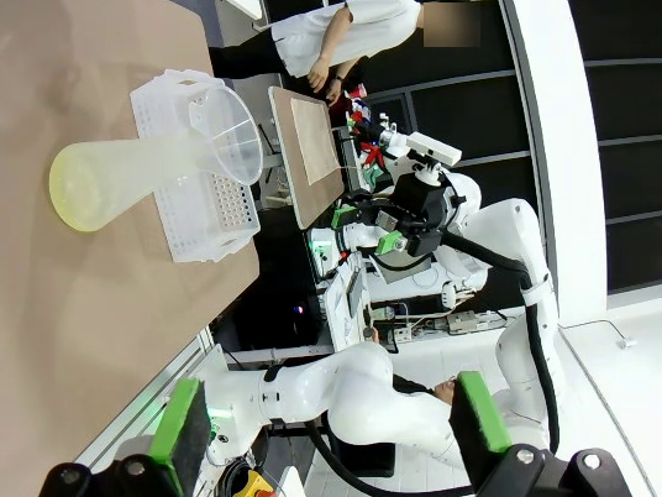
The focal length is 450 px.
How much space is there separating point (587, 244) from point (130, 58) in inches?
184.43

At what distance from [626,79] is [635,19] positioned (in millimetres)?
736

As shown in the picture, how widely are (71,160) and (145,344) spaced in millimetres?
253

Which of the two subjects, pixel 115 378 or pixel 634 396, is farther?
pixel 634 396

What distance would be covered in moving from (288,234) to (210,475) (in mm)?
1344

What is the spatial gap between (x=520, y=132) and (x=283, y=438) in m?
3.749

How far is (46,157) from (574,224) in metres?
4.706

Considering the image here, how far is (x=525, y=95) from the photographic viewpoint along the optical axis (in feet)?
13.659

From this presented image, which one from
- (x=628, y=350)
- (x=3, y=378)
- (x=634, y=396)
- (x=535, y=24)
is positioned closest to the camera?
(x=3, y=378)

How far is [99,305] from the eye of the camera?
0.472 m

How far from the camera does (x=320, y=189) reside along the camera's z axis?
2214 mm

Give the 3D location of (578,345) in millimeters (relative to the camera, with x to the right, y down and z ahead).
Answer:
(2440, 940, 3873)

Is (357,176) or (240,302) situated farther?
(357,176)

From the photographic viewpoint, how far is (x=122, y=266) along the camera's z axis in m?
0.531

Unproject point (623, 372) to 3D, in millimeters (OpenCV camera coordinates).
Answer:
(2560, 1068, 3229)

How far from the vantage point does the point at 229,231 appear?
0.820 metres

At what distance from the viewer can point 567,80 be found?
3869mm

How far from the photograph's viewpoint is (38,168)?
0.405m

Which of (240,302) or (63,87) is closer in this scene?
(63,87)

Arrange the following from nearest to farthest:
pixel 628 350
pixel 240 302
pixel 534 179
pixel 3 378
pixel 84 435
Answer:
pixel 3 378 → pixel 84 435 → pixel 240 302 → pixel 628 350 → pixel 534 179

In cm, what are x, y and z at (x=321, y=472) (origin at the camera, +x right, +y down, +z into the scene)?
(-7.3, 173.4, 317.2)

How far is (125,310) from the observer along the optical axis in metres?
0.520

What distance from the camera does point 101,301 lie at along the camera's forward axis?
479mm
